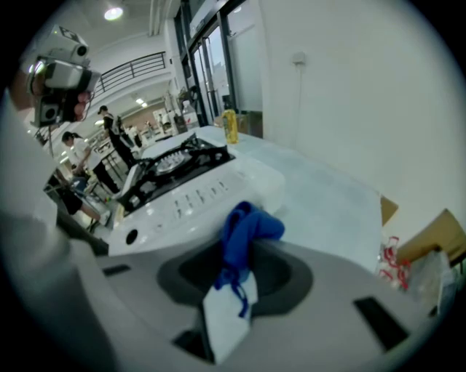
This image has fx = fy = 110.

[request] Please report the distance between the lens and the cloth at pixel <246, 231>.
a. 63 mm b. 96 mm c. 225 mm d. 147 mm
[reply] b
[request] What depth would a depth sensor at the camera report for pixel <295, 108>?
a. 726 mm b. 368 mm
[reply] a
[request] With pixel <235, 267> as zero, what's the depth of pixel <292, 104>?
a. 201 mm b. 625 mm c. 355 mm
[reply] b
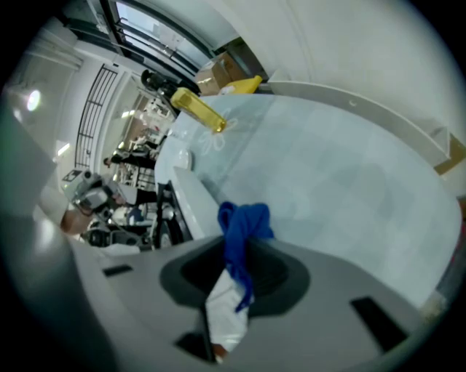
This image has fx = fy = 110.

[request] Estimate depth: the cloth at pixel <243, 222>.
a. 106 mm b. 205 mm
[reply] a
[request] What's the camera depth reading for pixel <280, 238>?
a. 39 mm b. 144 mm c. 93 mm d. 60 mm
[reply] b
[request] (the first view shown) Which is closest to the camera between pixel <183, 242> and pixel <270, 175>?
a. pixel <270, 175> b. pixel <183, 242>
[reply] b
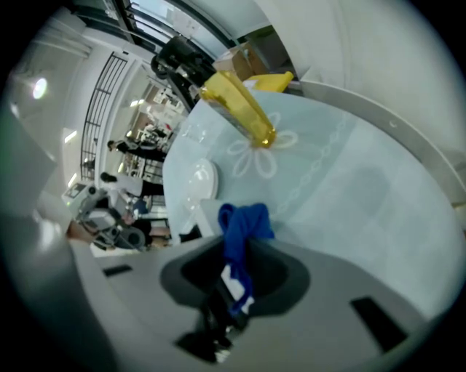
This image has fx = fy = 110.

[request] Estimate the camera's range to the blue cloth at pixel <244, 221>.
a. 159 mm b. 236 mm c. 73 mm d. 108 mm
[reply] d
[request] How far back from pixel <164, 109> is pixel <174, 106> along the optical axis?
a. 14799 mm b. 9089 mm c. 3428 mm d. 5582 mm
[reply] c
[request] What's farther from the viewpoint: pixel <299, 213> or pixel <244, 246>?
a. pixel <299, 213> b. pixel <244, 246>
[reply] a
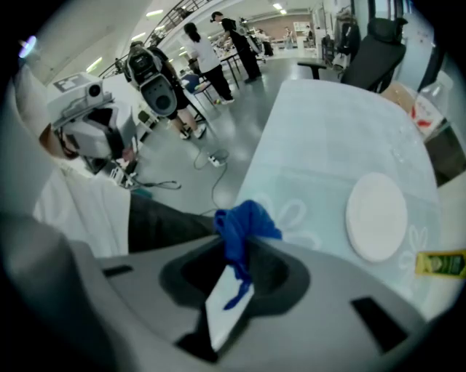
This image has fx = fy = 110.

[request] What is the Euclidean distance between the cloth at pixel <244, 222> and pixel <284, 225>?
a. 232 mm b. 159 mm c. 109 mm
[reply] c
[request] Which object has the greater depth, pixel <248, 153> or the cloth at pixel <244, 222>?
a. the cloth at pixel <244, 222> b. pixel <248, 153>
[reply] b
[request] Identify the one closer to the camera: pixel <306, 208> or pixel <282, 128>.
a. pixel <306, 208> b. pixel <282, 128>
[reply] a
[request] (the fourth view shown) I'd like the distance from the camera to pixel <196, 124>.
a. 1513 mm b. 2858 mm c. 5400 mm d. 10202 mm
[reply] a
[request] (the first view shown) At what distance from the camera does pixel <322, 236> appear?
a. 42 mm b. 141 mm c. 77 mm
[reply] b
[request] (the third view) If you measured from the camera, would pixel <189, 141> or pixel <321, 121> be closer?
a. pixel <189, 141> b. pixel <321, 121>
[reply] b
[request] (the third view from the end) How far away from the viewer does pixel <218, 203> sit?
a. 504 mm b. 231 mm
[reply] b
